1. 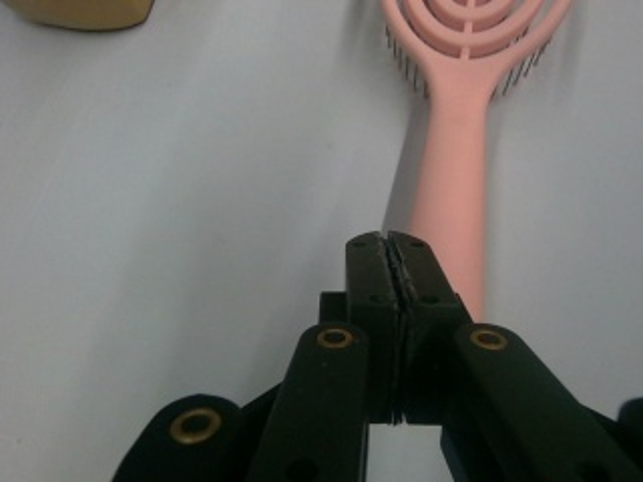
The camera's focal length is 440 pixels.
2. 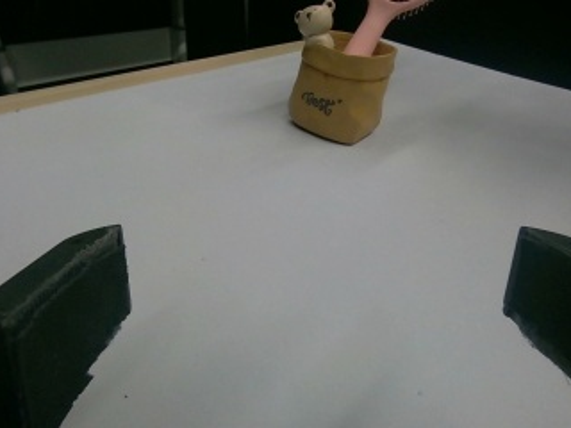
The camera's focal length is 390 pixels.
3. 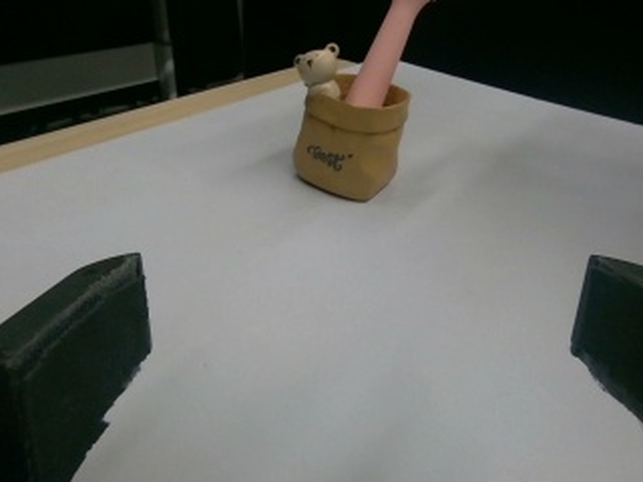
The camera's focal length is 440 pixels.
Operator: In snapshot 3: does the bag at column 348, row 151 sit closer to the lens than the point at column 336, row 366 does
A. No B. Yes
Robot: A
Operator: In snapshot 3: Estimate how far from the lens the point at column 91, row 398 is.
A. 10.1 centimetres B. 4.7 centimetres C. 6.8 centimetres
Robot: C
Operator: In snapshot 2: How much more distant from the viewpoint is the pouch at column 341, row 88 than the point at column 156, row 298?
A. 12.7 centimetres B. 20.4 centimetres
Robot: A
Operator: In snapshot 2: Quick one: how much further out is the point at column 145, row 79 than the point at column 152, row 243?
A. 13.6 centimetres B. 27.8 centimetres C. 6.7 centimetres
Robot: B
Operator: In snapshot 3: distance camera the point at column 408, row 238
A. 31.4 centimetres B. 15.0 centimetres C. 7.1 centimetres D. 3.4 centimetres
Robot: A
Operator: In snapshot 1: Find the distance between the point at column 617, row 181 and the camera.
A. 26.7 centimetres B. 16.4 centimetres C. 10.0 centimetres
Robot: B
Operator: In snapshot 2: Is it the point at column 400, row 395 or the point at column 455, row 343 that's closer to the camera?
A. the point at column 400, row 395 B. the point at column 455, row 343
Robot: A
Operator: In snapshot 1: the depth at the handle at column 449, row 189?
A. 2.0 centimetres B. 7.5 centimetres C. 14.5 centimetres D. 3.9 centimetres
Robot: C
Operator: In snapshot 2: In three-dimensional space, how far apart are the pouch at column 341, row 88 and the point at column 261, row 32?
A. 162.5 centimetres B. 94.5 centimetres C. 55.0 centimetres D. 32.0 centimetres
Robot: A
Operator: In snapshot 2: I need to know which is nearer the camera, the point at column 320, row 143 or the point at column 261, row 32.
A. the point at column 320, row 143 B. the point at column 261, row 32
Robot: A
